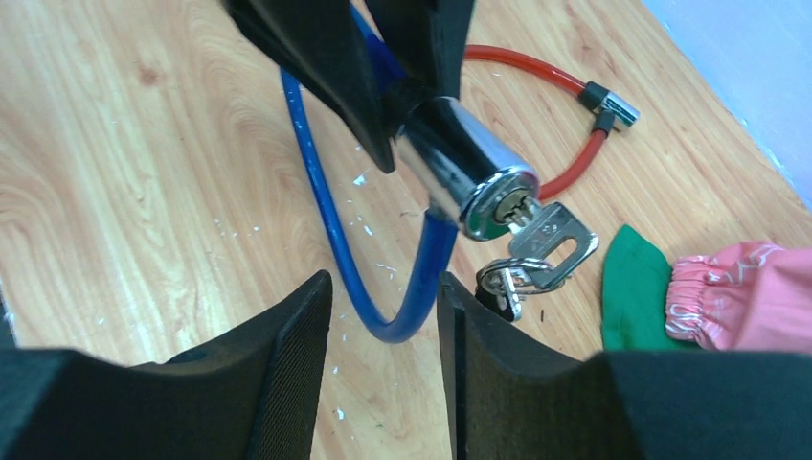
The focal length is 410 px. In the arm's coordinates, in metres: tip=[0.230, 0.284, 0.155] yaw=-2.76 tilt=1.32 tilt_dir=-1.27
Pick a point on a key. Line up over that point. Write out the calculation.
Key: at (551, 240)
Spot straight below the gripper: (385, 281)
Error right in the image ≈ 0.025 m
Error up in the image ≈ -0.006 m (measured parallel to the ground, though from here the point appears above the landing spot)
Image right, in the arm's axes = (cos(yaw), sin(yaw)) = (cos(-2.76), sin(-2.76)) = (-0.928, -0.372)
Image up, in the arm's axes = (-sin(yaw), cos(yaw)) = (0.372, -0.928)
Move = error right * image right + error up * image up = 0.025 * (-0.928, -0.372) + (-0.006) * (0.372, -0.928) = (-0.025, -0.004) m
Target = tip + move = (0.230, 0.284) + (-0.025, -0.004) = (0.205, 0.280) m
Distance to move = sqrt((-0.025)^2 + (-0.004)^2) = 0.025 m
Lined up before moving (within 0.02 m)? 0.025 >= 0.02, so no
